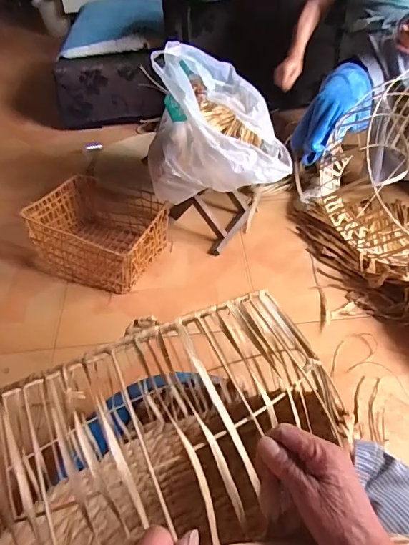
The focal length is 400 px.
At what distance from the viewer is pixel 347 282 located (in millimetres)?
1241

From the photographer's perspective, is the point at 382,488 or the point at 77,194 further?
the point at 77,194

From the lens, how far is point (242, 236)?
139.2 cm

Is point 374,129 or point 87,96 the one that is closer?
point 374,129

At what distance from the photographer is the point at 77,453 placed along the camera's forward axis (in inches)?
29.60

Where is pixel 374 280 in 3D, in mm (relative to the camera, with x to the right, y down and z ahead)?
(494, 24, 1162)

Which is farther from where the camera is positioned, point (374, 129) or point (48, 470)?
point (374, 129)

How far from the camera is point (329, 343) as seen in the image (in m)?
1.099

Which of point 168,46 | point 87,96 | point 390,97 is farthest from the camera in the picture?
point 87,96

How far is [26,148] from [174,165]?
932 millimetres

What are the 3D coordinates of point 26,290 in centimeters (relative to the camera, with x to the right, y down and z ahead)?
(-57.7, 5.9, 129.2)

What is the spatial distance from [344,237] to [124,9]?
1.885 meters

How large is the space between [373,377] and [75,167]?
4.579ft

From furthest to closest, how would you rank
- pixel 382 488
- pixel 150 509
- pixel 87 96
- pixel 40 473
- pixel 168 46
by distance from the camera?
1. pixel 87 96
2. pixel 168 46
3. pixel 150 509
4. pixel 40 473
5. pixel 382 488

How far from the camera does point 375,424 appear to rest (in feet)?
3.094

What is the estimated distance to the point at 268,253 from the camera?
133.9cm

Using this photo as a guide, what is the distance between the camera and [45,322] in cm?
127.2

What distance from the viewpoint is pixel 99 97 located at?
5.901ft

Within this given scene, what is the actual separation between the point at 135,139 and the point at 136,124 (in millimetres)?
239

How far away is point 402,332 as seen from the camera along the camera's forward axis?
3.630 ft

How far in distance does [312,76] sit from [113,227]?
3.645ft

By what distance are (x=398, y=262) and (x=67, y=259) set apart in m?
1.008

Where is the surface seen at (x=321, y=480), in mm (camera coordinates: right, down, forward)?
(101, 179, 344)
